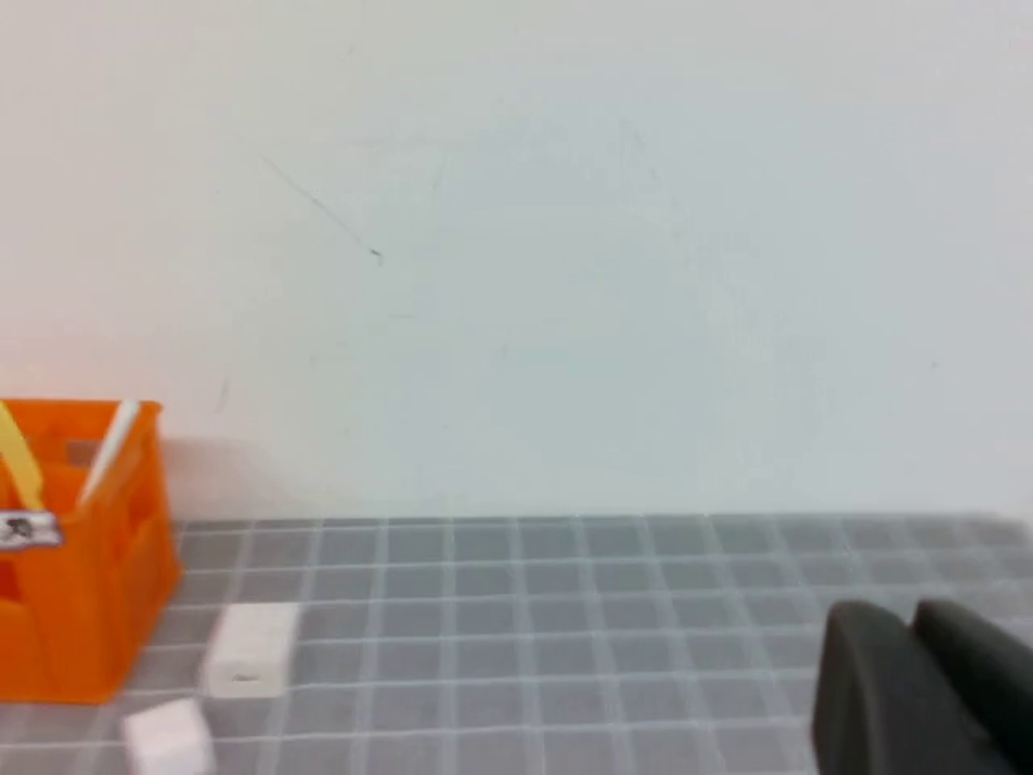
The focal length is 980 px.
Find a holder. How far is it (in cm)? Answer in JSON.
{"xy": [81, 551], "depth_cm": 49.7}
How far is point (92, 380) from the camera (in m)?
0.660
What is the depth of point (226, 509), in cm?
70.3
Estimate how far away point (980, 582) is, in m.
0.669
